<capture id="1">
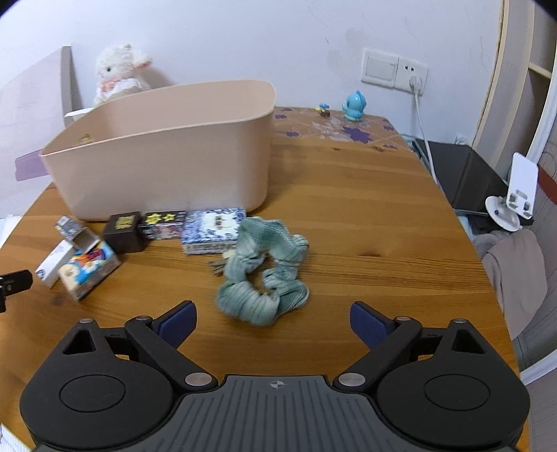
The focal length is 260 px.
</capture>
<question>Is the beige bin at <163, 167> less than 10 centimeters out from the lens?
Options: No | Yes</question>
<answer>No</answer>
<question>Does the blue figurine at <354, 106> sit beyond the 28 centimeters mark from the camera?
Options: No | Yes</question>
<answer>Yes</answer>
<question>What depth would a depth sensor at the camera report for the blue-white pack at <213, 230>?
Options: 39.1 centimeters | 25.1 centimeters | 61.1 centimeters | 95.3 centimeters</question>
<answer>25.1 centimeters</answer>
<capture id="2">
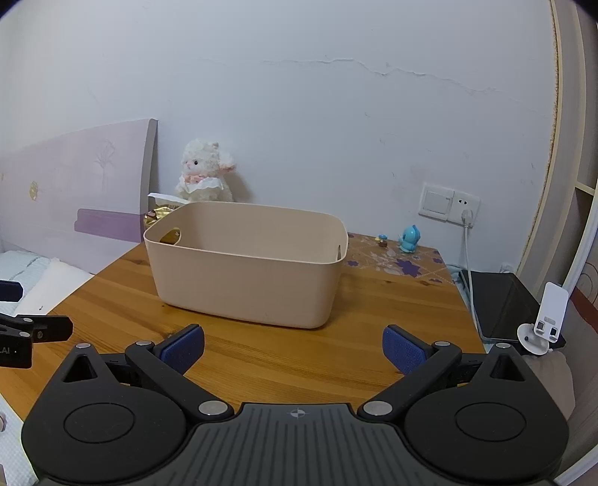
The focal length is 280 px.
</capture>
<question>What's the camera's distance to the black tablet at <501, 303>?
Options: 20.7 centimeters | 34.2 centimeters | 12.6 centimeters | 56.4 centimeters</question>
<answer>56.4 centimeters</answer>
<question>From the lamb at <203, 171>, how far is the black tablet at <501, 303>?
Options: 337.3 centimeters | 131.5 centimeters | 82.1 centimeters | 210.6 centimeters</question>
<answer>82.1 centimeters</answer>
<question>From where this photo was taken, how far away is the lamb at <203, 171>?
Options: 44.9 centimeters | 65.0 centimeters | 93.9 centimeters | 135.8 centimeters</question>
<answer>65.0 centimeters</answer>
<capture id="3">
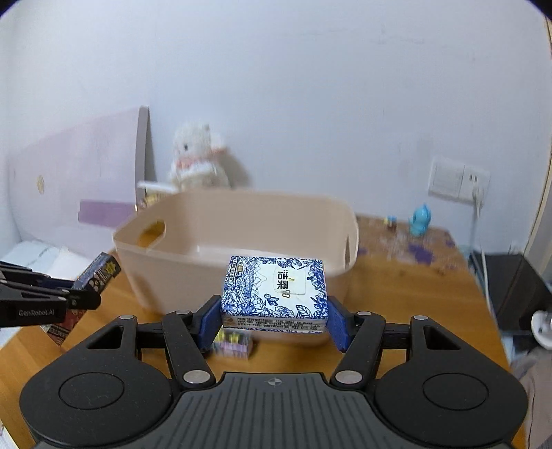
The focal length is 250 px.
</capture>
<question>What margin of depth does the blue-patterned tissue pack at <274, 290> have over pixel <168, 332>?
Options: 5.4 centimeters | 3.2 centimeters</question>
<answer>5.4 centimeters</answer>
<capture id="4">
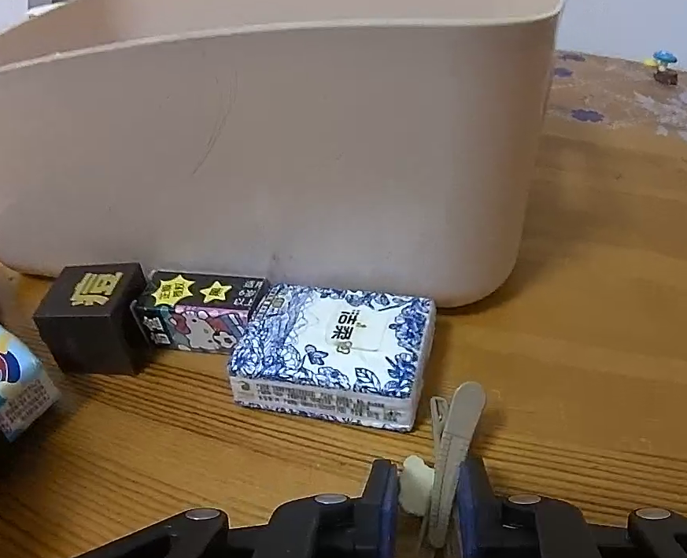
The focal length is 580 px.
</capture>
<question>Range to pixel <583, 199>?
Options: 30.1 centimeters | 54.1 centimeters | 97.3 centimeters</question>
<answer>30.1 centimeters</answer>
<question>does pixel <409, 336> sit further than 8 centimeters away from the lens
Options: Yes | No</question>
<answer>Yes</answer>
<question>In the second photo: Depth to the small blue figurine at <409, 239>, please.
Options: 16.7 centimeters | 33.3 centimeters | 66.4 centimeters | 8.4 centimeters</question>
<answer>66.4 centimeters</answer>
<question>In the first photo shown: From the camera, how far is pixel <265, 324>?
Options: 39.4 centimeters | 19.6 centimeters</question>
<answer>19.6 centimeters</answer>
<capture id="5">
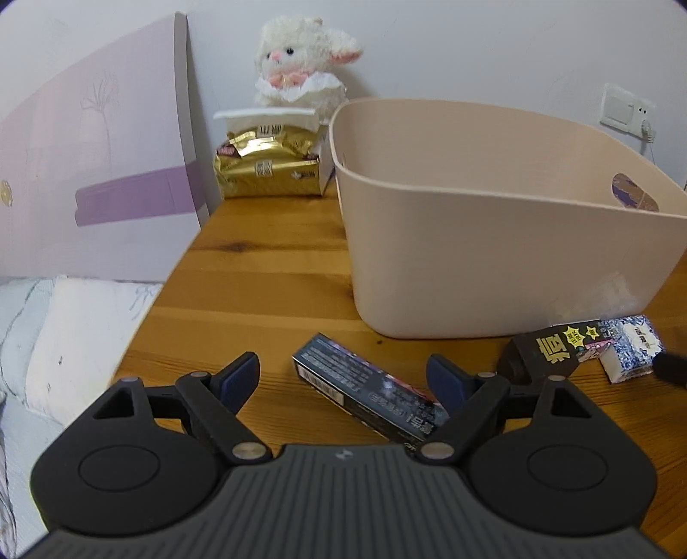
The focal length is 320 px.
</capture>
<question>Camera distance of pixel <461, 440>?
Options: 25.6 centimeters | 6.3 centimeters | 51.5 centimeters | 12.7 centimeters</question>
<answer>6.3 centimeters</answer>
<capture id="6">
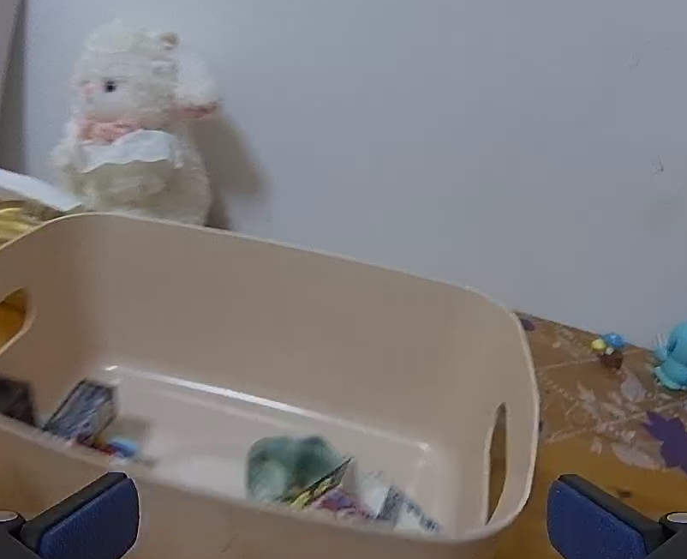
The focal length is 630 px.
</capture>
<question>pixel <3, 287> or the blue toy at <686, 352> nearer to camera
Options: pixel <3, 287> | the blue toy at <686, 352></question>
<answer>pixel <3, 287></answer>
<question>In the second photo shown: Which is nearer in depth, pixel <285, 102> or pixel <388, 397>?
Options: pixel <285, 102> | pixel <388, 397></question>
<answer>pixel <388, 397></answer>
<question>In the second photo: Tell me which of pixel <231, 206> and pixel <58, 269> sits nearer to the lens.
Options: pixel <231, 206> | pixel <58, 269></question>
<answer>pixel <231, 206></answer>
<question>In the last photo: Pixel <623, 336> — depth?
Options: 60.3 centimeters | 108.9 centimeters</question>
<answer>60.3 centimeters</answer>
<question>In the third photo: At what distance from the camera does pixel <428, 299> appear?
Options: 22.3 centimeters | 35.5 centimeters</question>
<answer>35.5 centimeters</answer>
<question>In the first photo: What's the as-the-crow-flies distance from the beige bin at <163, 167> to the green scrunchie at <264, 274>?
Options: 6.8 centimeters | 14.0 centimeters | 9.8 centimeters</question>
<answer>14.0 centimeters</answer>
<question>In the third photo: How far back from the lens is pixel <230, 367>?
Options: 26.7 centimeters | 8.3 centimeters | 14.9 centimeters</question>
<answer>26.7 centimeters</answer>
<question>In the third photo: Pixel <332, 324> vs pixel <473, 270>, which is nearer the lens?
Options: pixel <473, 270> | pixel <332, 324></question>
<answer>pixel <332, 324></answer>
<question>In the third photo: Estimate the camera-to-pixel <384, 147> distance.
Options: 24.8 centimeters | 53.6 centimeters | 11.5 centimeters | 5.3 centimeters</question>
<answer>53.6 centimeters</answer>
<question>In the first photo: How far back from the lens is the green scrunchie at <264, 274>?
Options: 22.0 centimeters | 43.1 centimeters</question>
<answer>22.0 centimeters</answer>
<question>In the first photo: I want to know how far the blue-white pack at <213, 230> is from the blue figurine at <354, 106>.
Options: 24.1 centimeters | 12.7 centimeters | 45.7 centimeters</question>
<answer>45.7 centimeters</answer>
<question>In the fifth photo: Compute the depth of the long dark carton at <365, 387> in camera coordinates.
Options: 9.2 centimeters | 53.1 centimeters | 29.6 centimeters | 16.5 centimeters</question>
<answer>16.5 centimeters</answer>
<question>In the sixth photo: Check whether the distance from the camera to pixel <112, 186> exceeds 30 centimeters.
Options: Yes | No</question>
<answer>Yes</answer>
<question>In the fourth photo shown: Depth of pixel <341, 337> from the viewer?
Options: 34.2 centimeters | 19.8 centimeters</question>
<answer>19.8 centimeters</answer>
